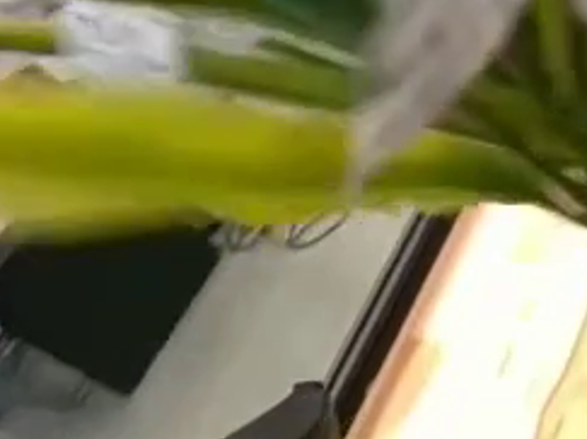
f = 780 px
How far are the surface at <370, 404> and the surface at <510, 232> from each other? Approx. 0.13 metres.
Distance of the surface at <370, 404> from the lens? Approx. 0.45 metres.
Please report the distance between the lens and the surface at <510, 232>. Approx. 0.45 metres.
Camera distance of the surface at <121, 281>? Approx. 2.60 metres.
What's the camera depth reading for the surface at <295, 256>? Approx. 2.43 metres.
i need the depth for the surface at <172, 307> Approx. 2.68 metres.
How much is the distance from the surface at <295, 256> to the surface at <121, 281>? Approx. 0.57 metres.
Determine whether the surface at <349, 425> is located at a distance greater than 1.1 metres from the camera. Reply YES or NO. NO.
